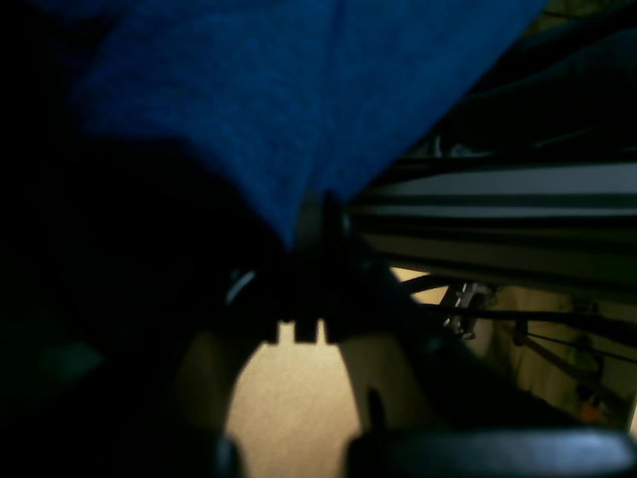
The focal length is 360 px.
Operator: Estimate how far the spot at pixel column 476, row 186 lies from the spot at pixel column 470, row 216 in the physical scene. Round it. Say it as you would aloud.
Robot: Two centimetres
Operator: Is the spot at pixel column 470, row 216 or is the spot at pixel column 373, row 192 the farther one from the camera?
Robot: The spot at pixel column 373, row 192
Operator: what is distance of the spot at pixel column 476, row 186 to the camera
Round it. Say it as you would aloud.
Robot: Twenty-one centimetres
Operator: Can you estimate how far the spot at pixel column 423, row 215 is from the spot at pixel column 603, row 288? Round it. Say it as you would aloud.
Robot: Nine centimetres
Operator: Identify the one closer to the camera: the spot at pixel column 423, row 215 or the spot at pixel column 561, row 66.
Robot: The spot at pixel column 423, row 215
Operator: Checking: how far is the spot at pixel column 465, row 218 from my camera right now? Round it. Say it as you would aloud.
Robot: Twenty centimetres
